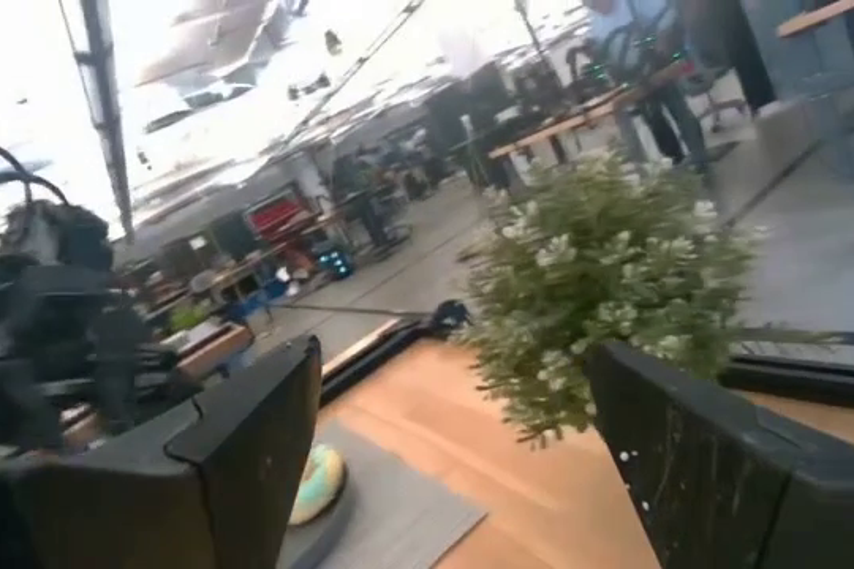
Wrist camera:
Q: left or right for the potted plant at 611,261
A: Right.
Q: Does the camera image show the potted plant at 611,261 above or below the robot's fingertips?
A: Above.
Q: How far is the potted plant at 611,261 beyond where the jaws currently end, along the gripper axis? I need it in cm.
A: 14.7 cm.
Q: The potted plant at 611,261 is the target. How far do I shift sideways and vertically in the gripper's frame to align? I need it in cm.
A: Right by 8.8 cm; down by 2.5 cm.
